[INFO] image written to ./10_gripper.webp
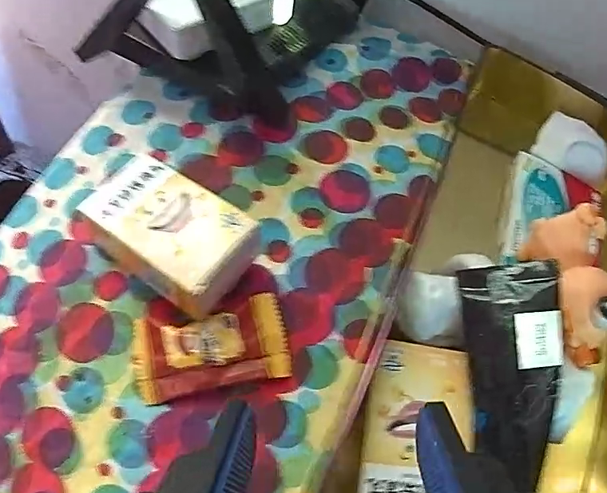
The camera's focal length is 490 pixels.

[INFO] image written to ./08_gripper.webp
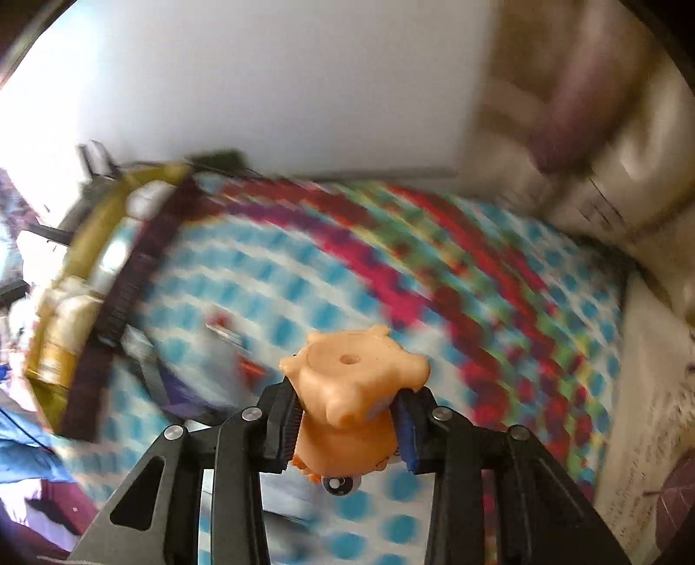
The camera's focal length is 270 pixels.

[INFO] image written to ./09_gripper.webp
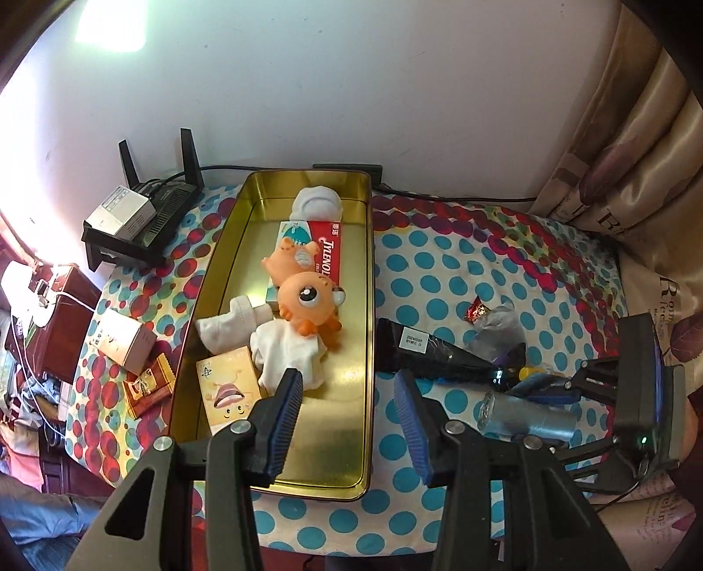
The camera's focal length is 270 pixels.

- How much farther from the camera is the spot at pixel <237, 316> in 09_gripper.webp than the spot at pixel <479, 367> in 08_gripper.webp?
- 1.5 inches
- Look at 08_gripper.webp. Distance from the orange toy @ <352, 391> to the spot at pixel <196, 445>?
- about 2.1 inches
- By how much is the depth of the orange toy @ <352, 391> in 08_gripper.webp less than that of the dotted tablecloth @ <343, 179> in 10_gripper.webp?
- 9.0 inches
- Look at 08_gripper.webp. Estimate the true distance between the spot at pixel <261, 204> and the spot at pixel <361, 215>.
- about 4.5 inches
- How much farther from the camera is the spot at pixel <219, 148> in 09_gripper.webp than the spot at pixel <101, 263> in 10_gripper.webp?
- 2.6 inches
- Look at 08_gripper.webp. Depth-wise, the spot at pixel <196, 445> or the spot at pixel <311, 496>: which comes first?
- the spot at pixel <196, 445>
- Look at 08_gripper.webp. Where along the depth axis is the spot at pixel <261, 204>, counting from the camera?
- about 11.0 inches
